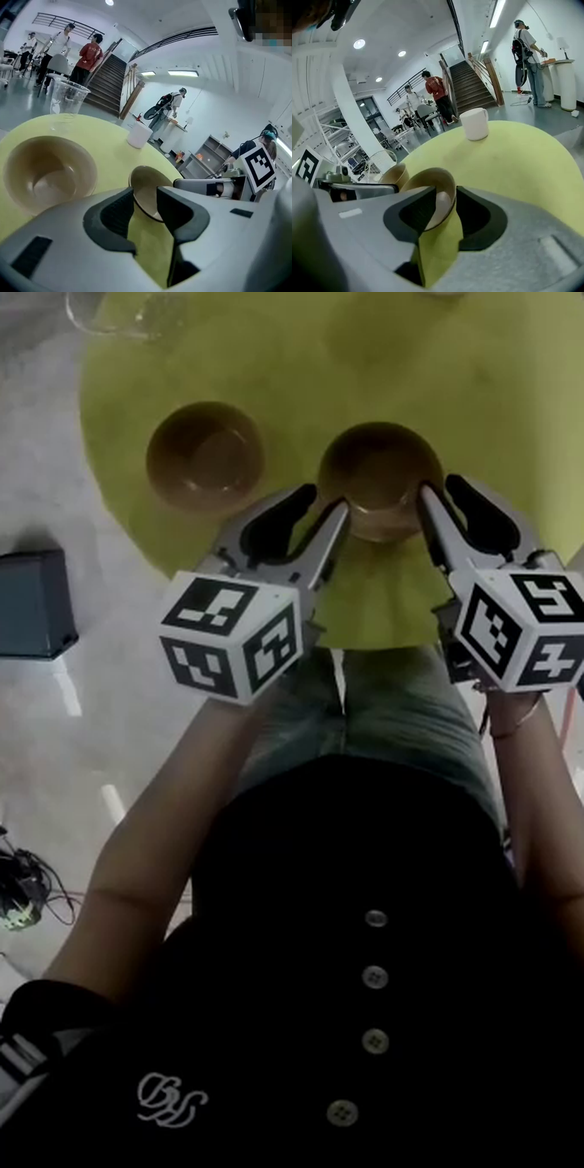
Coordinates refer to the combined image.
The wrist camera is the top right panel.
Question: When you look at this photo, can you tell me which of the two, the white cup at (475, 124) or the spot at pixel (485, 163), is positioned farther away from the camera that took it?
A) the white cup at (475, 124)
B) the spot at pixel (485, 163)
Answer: A)

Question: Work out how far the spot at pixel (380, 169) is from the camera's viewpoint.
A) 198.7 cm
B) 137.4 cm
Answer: B)

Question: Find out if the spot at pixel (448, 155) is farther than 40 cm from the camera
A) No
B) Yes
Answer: A)

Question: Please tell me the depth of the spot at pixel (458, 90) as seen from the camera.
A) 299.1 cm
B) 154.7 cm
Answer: A)

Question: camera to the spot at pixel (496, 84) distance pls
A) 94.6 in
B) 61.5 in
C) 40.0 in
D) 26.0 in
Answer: B)

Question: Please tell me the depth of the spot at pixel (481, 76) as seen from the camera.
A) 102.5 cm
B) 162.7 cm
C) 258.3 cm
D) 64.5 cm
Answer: C)

